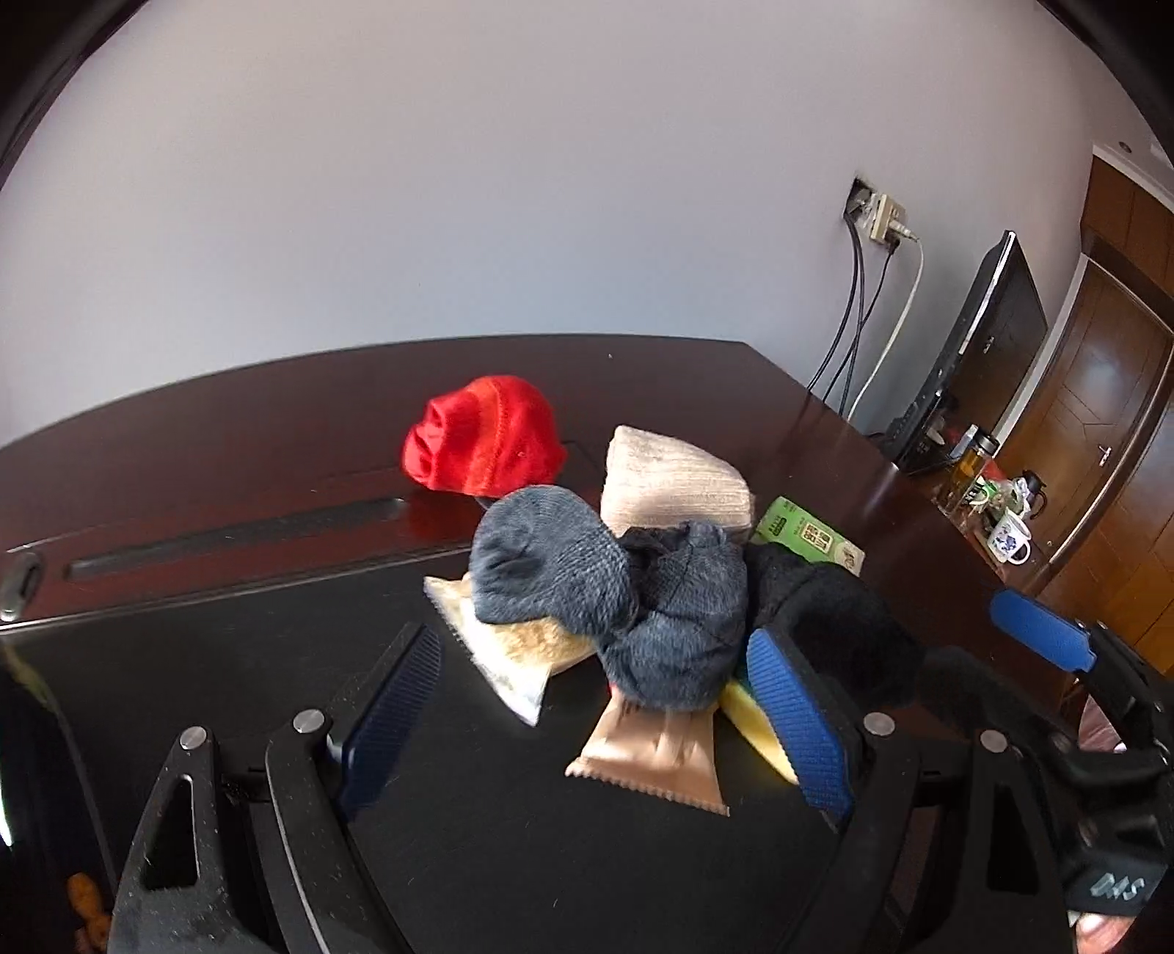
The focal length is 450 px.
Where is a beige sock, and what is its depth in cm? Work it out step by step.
Location: (662, 481)
Endpoints: (605, 480), (746, 485)
Apparent size = sqrt((746 - 605)^2 + (485 - 480)^2) = 141 px
Actual size ≈ 6.4 cm
Distance = focal length * actual size / apparent size = 450 * 6.4 / 141 = 20.4 cm
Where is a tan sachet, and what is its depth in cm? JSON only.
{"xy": [515, 657], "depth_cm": 14.5}
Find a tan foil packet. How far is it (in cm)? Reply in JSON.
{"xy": [658, 753], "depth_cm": 12.1}
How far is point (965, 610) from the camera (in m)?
0.246
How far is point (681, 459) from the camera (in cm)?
20.6
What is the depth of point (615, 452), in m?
0.216
